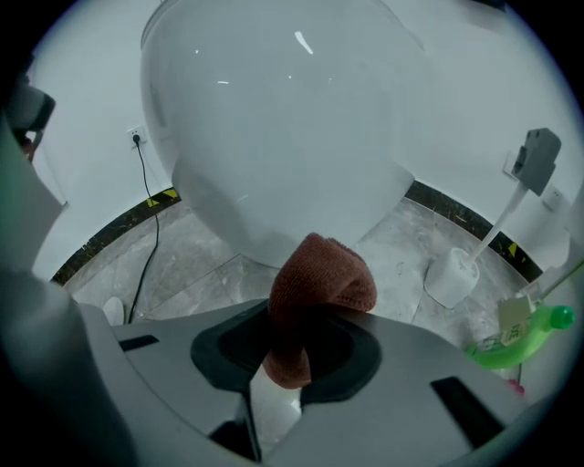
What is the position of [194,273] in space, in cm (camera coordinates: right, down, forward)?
(-24.9, 10.9, 30.6)

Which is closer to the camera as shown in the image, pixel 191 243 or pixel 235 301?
pixel 235 301

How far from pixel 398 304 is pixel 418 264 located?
148 mm

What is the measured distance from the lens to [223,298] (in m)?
0.26

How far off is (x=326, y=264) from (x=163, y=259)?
0.51 m

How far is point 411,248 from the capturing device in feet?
1.07

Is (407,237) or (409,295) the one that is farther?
(407,237)

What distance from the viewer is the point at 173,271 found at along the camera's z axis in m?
0.31

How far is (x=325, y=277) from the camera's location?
7.1cm

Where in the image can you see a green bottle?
(519,337)

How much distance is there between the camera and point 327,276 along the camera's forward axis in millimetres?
71

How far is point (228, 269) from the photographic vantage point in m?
0.31

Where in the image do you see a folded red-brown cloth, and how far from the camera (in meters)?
[316,287], 0.073 meters

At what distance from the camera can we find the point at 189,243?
0.39 m

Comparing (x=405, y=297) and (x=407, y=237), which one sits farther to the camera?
(x=407, y=237)

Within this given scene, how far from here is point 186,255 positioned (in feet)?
1.15

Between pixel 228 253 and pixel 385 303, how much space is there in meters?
0.39

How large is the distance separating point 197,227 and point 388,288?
0.61 metres

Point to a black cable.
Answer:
(157, 237)

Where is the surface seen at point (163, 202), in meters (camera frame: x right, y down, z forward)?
(-0.683, -0.150, 0.576)
